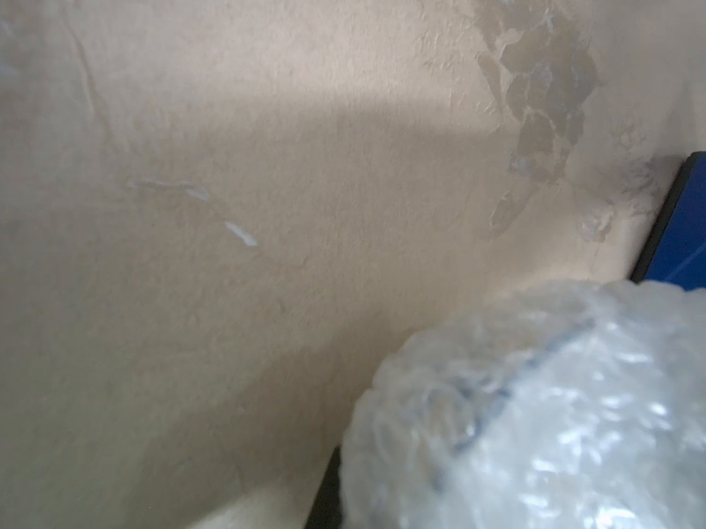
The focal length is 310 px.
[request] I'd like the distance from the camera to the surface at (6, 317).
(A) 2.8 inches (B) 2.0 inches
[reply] A
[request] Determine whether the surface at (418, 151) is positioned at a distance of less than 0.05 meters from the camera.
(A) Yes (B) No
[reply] B
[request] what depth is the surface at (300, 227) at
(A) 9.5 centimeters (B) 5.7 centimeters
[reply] A
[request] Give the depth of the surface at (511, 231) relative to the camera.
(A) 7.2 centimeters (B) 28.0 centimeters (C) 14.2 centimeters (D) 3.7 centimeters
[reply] C
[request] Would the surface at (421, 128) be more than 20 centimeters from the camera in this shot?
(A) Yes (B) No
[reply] B
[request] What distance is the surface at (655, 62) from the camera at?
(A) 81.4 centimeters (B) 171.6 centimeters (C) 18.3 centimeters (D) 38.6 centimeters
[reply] C
